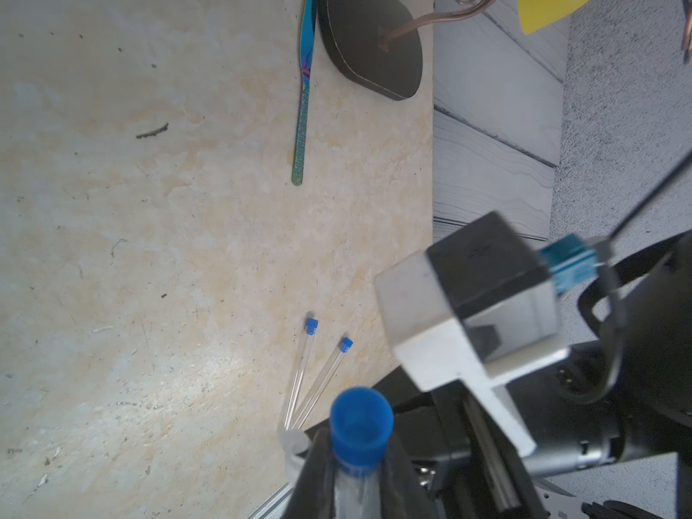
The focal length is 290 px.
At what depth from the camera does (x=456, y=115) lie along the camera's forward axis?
0.634 m

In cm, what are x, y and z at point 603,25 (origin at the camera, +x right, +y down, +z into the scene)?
(40.2, -34.2, 46.9)

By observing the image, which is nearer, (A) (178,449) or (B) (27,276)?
(B) (27,276)

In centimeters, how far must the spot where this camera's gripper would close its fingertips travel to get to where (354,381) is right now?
43.9

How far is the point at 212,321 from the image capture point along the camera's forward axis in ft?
1.031

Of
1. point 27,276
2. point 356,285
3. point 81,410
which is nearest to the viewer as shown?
point 27,276

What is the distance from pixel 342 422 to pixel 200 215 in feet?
0.917

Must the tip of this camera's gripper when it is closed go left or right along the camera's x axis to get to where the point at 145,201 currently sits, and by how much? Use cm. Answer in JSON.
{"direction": "left", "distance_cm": 17.9}

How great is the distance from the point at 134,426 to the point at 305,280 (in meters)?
0.231

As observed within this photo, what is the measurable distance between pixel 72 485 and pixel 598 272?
389mm

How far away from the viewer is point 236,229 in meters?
0.325

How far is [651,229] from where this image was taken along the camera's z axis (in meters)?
0.471

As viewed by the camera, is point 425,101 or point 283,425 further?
point 425,101

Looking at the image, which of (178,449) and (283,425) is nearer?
(178,449)

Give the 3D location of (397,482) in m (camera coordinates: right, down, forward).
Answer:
(0.012, 0.049, 0.066)

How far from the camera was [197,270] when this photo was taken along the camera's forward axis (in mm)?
299

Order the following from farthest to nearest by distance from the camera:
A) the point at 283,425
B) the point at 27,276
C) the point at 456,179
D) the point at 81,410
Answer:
the point at 456,179
the point at 283,425
the point at 81,410
the point at 27,276

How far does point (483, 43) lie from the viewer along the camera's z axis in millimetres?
575

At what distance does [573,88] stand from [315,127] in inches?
17.99

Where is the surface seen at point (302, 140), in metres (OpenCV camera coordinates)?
(-0.054, -0.139, 0.374)

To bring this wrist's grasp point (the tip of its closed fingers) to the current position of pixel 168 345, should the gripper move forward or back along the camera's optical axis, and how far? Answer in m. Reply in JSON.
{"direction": "forward", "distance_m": 0.193}

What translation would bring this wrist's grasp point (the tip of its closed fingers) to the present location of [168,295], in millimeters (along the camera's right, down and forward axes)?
(-173, -22, 189)

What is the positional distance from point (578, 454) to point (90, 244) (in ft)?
1.120

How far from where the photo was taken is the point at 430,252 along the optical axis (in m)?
0.090

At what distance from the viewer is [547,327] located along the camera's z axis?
0.081 meters

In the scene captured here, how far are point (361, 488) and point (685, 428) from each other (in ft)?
0.398

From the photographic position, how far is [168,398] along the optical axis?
0.289 m
